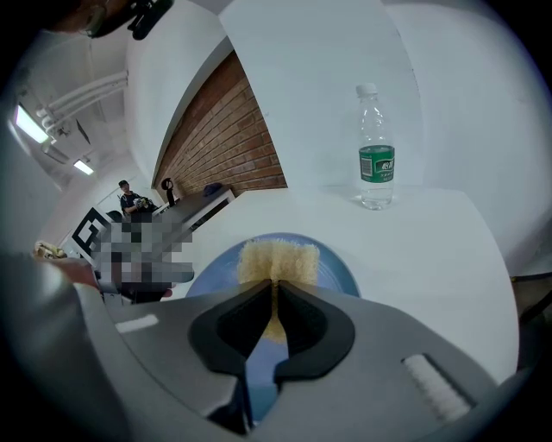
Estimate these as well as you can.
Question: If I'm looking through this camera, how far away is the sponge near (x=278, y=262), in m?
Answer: The sponge near (x=278, y=262) sits about 0.112 m away.

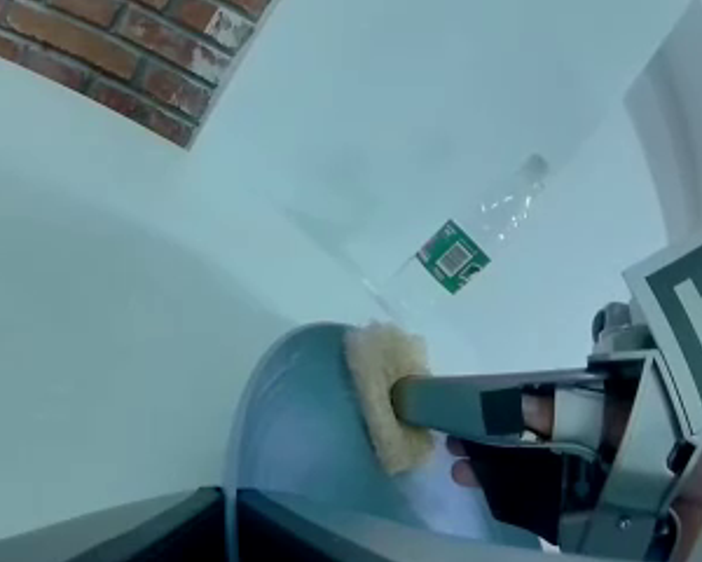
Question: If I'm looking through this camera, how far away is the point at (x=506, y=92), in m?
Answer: The point at (x=506, y=92) sits about 0.421 m away.

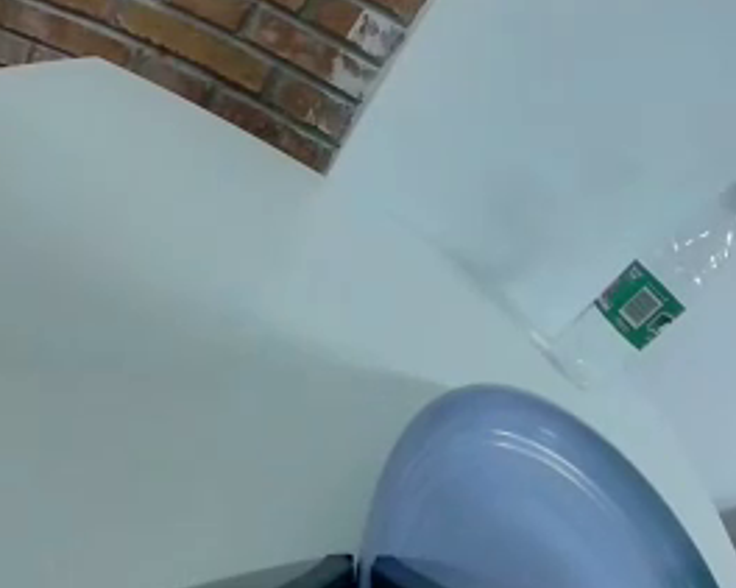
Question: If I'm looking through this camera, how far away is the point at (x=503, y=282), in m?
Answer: The point at (x=503, y=282) sits about 0.450 m away.

